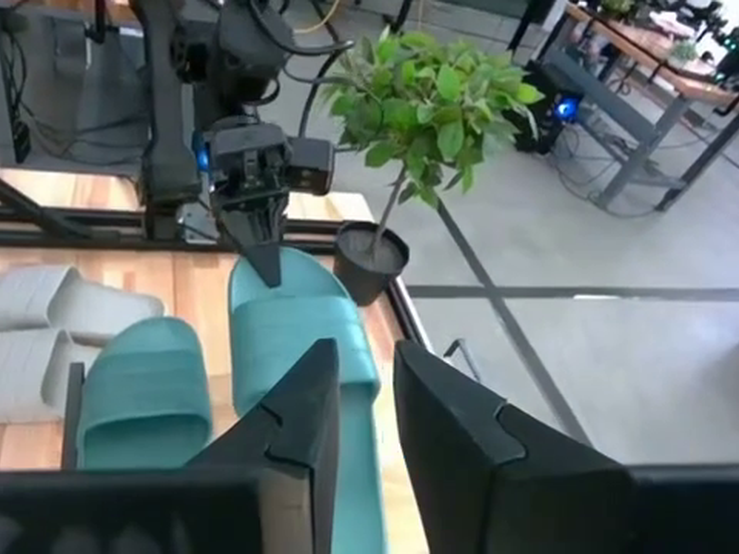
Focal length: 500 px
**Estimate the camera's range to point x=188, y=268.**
about 76 cm

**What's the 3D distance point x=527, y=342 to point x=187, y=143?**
about 192 cm

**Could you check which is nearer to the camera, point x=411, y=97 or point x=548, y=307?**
point x=411, y=97

